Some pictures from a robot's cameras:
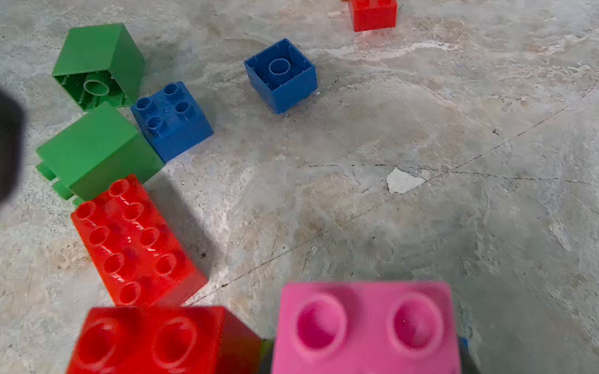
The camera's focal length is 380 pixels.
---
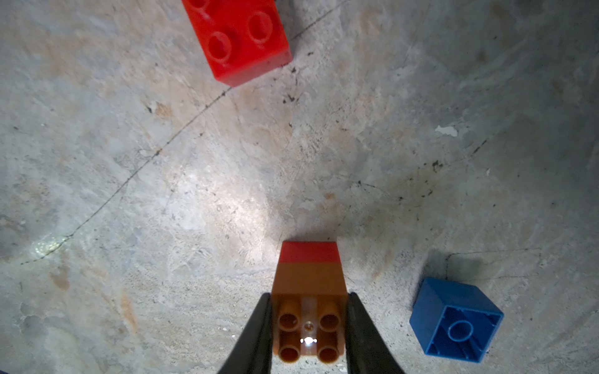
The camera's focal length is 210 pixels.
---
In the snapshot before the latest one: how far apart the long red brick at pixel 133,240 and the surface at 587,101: Looks like 0.273 metres.
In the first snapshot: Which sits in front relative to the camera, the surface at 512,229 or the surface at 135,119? The surface at 512,229 is the nearer one.
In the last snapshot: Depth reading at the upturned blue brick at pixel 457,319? Looks like 0.105 metres.
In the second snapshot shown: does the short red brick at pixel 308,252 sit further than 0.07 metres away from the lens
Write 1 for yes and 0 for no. 1
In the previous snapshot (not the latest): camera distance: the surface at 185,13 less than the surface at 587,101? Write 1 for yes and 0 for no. 0
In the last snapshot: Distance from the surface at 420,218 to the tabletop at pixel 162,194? It comes to 0.133 metres.
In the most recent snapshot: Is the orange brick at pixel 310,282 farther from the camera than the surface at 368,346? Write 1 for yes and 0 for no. 1
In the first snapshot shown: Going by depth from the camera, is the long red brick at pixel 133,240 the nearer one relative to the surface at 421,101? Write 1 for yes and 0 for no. 1
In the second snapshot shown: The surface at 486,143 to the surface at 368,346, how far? Straight line: 0.101 metres.
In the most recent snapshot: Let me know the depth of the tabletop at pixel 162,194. Roughly 0.105 metres.
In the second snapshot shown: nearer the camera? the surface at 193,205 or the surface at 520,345 The surface at 193,205.
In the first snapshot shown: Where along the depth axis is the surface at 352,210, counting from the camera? Its depth is about 0.201 metres.
